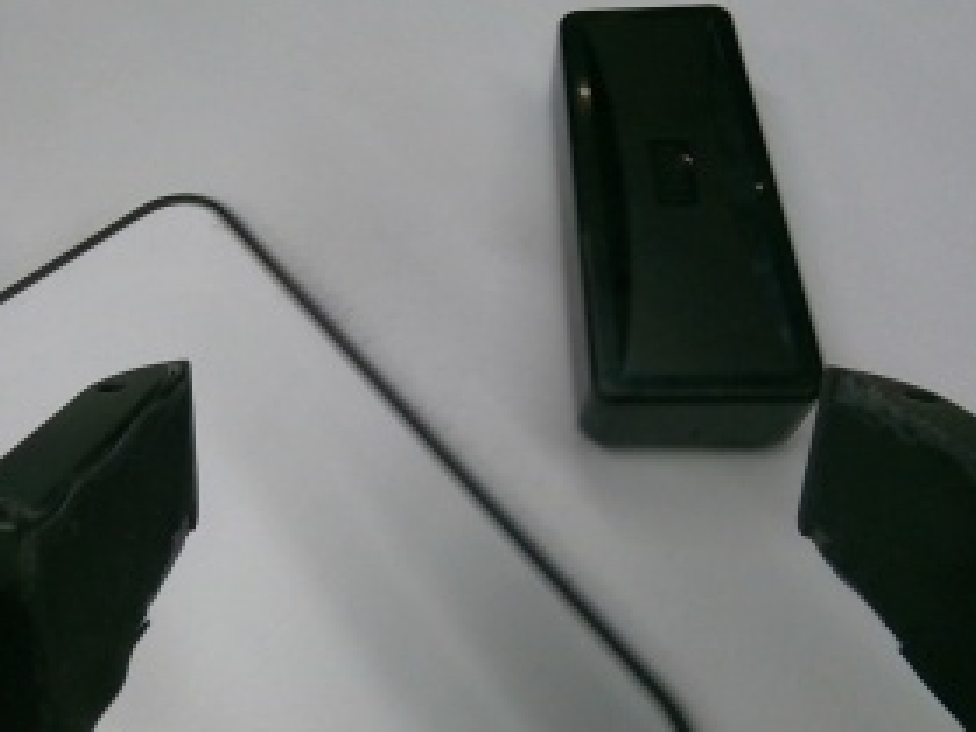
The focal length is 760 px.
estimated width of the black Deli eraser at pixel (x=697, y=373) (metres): 0.047
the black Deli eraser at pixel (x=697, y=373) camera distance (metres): 0.160
